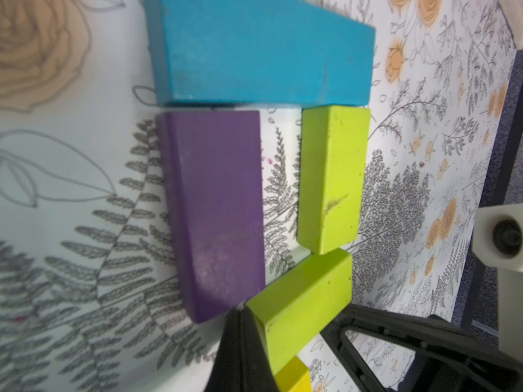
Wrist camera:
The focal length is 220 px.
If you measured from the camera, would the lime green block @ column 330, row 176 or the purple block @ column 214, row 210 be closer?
The purple block.

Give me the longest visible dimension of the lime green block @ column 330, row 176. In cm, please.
~5.9 centimeters.

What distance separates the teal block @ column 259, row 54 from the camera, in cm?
~6.3 centimeters.

